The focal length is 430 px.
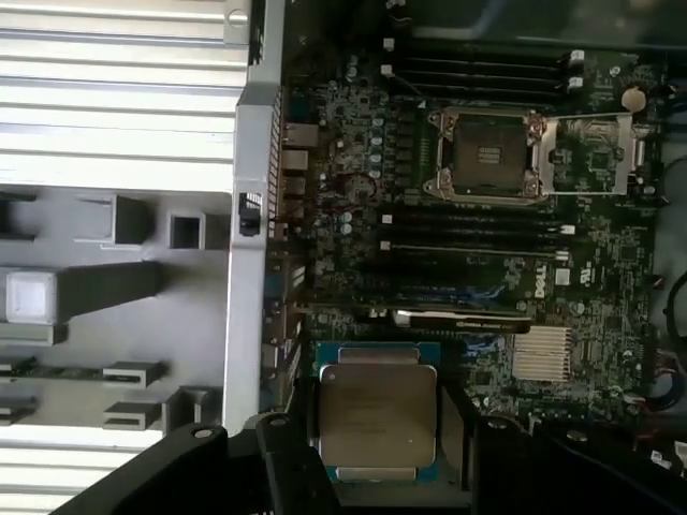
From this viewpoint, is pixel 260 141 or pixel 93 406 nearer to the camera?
pixel 260 141

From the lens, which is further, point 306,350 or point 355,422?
point 306,350

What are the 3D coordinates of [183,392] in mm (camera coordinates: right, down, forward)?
(-138, 111, 362)

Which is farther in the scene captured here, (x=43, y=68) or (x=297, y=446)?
(x=43, y=68)

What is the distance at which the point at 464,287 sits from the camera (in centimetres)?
34.7

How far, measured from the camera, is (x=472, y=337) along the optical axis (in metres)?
0.348

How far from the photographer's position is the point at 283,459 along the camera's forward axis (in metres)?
0.094

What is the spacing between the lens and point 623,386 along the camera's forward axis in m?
0.351

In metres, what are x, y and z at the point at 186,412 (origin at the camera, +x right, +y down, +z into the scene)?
(-0.134, 0.127, 0.356)

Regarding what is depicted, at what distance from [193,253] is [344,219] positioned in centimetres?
13.3

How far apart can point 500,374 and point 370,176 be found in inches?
7.69

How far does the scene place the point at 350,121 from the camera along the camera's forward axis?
1.120 feet

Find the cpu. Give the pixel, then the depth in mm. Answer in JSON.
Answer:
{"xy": [379, 415], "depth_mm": 155}

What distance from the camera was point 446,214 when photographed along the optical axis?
343 millimetres

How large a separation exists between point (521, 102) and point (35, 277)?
356 mm

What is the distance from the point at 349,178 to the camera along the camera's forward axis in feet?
1.123

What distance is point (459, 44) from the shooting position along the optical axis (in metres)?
0.340

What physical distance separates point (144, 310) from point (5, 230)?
13.7cm
